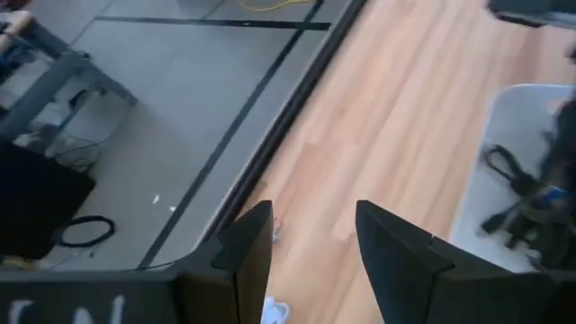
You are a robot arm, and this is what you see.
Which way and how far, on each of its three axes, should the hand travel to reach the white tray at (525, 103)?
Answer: It needs 0.205 metres right, 0.017 metres up and 0.172 metres forward.
